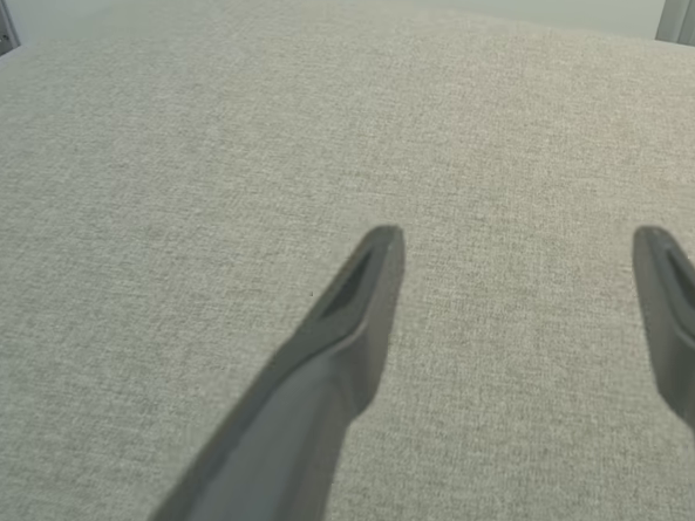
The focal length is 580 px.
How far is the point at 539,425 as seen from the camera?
0.610 feet

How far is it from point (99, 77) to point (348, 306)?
33.6 cm

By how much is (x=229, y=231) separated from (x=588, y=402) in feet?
0.524

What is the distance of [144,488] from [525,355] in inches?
4.97

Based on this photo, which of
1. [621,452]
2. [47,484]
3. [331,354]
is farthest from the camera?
[47,484]

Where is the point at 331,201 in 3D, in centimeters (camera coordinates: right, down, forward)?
(-0.6, -2.7, 26.5)

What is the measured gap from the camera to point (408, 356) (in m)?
0.208

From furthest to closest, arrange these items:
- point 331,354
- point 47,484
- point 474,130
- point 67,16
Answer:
point 67,16, point 474,130, point 47,484, point 331,354

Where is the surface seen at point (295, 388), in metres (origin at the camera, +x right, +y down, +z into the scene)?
(-0.006, 0.016, 0.078)

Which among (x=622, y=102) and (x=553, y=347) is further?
(x=622, y=102)

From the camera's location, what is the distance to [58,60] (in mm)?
402

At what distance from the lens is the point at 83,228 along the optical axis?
0.269 meters

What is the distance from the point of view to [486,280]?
0.226m

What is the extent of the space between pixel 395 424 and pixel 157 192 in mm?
155

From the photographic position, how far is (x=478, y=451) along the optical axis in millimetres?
184

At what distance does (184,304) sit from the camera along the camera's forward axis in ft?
0.769

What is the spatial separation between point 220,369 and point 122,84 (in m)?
0.217

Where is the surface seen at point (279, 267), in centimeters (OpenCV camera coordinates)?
(-2.5, 0.2, 24.1)

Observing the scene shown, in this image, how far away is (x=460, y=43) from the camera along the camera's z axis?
38.9 cm

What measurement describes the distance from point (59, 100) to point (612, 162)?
0.303m

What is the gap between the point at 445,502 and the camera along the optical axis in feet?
0.580

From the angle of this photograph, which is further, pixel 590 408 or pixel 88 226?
pixel 88 226
